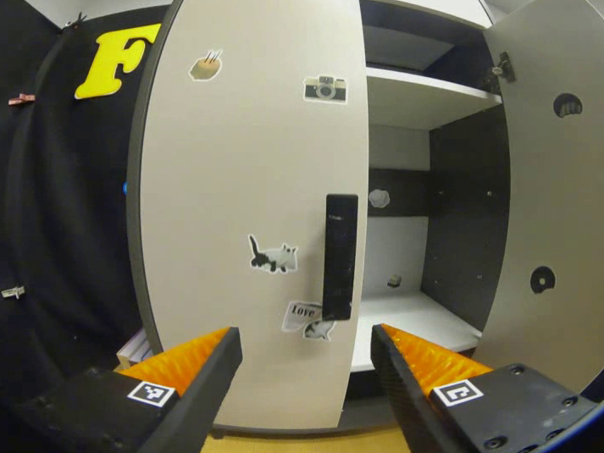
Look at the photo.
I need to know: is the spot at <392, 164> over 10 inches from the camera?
yes

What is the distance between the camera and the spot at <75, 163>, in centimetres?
53.6 centimetres from the camera.

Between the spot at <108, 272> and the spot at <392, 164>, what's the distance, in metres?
My estimate is 0.816 metres.

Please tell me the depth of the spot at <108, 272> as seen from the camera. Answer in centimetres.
60.5 centimetres from the camera.

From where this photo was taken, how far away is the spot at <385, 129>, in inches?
Looks like 22.9 inches.

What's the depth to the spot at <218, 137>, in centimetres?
About 25.5 centimetres from the camera.

